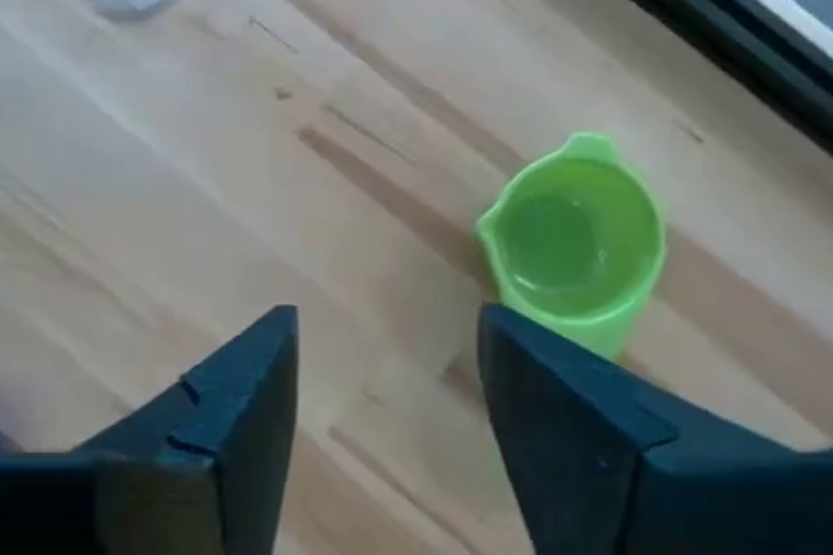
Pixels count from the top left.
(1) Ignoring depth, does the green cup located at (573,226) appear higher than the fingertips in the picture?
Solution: Yes.
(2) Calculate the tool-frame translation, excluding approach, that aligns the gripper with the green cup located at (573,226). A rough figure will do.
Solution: Move 0.09 m to the right and 0.03 m down.
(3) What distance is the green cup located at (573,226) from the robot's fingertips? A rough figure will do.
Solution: 0.16 m, roughly.
